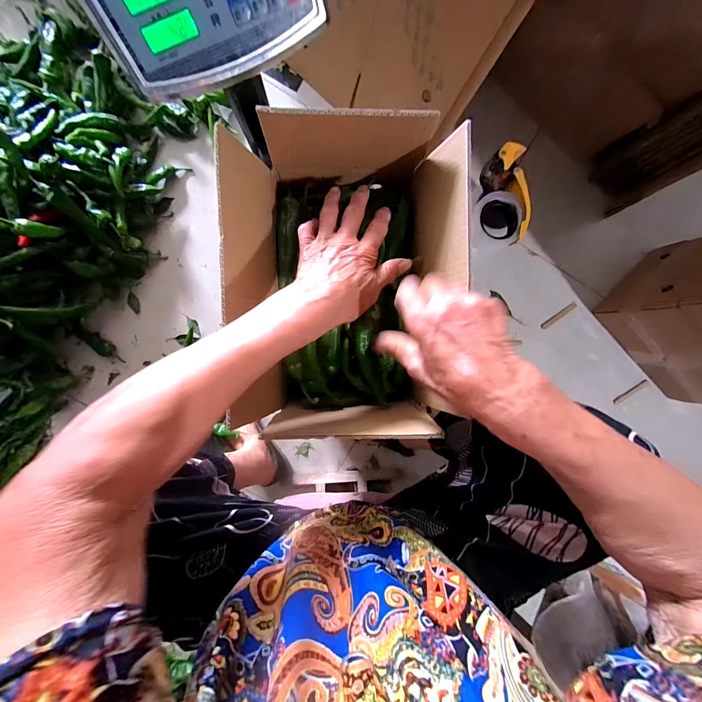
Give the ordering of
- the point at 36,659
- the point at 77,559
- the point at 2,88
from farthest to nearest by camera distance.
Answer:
1. the point at 2,88
2. the point at 77,559
3. the point at 36,659

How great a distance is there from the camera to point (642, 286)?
635 mm

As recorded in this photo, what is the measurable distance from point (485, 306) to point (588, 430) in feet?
0.377

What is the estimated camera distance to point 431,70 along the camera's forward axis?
1.706ft

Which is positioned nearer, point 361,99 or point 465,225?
point 465,225

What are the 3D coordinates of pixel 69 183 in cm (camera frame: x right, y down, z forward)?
(-51.3, -30.5, 56.0)

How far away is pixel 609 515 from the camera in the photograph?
0.219 m

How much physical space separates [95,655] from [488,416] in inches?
10.02

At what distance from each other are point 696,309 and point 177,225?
100.6 centimetres

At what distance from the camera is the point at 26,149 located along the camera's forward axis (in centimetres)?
55.4

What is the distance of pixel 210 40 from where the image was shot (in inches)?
13.71

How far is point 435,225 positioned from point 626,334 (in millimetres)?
672

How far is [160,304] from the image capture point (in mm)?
672

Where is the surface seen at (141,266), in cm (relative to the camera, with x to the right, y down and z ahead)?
(-43.8, -17.7, 64.3)

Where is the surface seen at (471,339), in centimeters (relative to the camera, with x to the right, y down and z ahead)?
(9.2, -0.9, 23.5)

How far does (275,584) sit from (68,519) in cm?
20.7

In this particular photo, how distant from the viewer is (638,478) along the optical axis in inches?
8.41

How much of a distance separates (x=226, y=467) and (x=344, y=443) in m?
0.315

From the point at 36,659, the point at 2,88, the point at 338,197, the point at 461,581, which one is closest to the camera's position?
the point at 36,659

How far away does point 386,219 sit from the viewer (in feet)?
1.141

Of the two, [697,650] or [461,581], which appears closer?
[697,650]

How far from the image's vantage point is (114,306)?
0.645 metres

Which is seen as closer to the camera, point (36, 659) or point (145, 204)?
point (36, 659)
